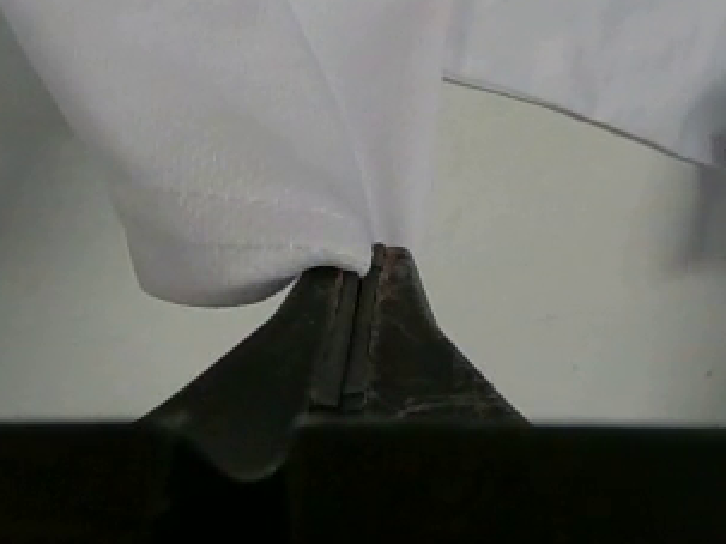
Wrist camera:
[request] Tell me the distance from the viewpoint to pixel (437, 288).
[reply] Pixel (437, 288) has a depth from the camera of 12.8 in.
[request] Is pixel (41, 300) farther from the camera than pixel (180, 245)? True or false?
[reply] true
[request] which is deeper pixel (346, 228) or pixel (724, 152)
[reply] Given pixel (346, 228) and pixel (724, 152), the farther one from the lens is pixel (724, 152).
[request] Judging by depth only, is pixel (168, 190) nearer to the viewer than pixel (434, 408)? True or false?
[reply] false
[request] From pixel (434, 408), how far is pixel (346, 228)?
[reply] A string stretched from pixel (434, 408) to pixel (346, 228) would measure 2.7 in.
